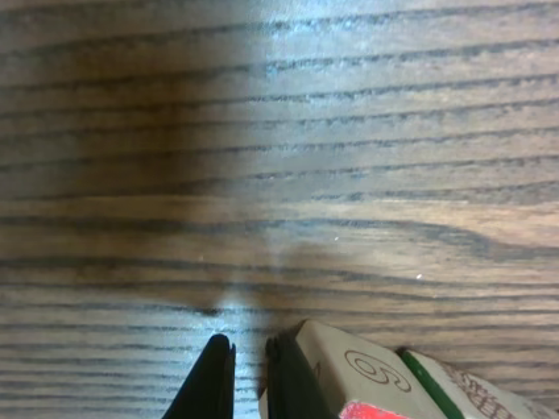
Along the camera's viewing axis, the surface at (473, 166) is 10.7 cm out.
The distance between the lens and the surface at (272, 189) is 9.9 cm.
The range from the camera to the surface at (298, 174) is 10.0 cm.
